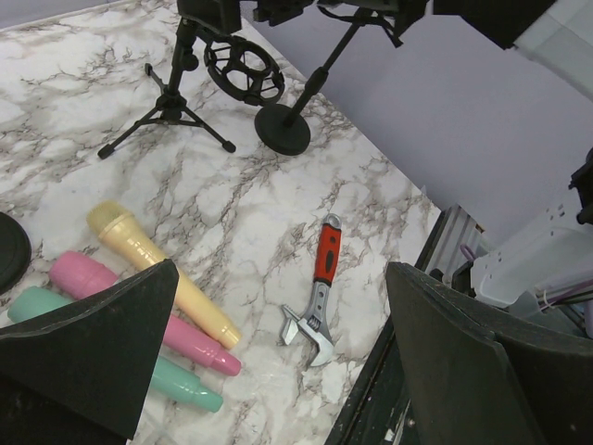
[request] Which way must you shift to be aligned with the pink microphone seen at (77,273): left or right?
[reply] Left.
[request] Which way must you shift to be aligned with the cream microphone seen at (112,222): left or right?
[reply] Left.
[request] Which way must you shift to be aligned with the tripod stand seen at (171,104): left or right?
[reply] Left.
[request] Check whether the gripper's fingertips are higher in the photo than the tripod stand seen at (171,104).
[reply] No.
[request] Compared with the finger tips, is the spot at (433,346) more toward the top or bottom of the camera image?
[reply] Bottom.
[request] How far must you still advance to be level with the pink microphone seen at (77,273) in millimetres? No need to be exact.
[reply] About 124 mm.
